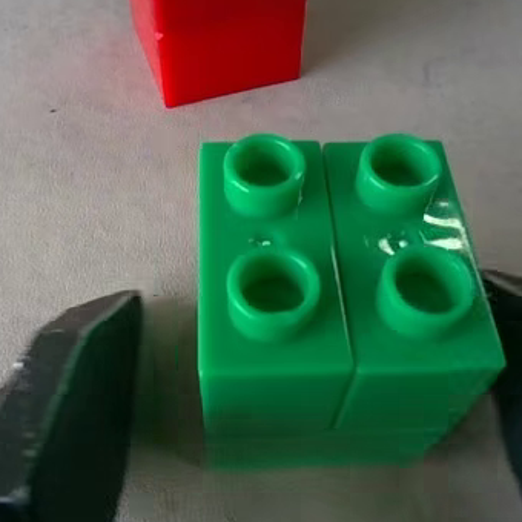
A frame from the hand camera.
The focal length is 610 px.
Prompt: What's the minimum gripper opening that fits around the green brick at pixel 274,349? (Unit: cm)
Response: 1.7 cm

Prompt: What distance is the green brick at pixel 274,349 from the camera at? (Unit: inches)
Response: About 2.8 in from the camera.

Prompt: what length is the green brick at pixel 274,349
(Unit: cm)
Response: Around 4.2 cm, longest side.

